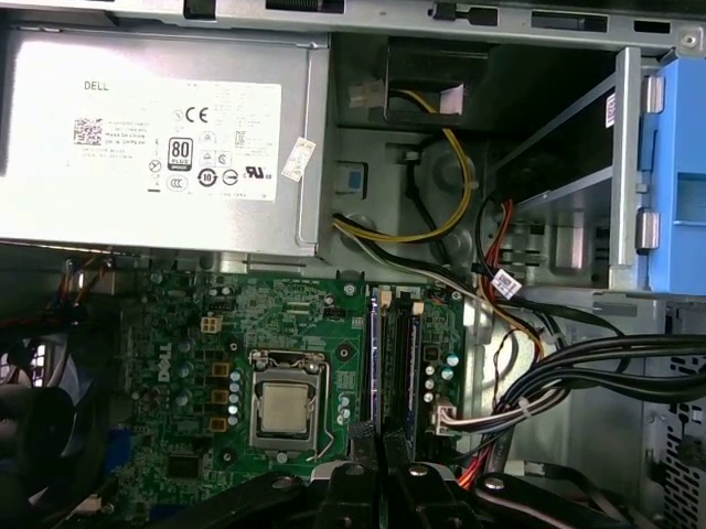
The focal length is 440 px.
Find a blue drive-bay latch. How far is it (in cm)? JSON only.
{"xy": [675, 131], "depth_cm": 14.7}
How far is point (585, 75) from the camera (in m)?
0.179
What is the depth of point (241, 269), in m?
0.300
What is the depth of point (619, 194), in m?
0.152
